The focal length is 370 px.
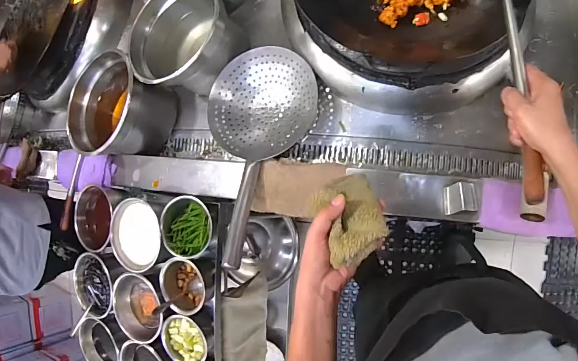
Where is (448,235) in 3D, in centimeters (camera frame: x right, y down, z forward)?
(58.5, 20.3, 127.3)

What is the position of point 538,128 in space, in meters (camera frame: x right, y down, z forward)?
(0.273, -0.064, 0.345)

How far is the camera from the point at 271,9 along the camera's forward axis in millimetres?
788

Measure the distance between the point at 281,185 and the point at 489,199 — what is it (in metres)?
0.388

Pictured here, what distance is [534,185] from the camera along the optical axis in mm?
355

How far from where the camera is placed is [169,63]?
0.827m

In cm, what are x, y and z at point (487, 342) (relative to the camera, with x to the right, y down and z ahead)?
(16.5, 14.4, 26.8)

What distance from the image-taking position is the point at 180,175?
31.79 inches

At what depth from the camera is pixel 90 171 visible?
0.845m

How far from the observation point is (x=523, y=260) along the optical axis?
1.142m

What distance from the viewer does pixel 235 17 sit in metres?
0.867

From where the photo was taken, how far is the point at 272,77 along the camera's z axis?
30.52 inches

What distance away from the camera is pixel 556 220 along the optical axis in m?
0.514
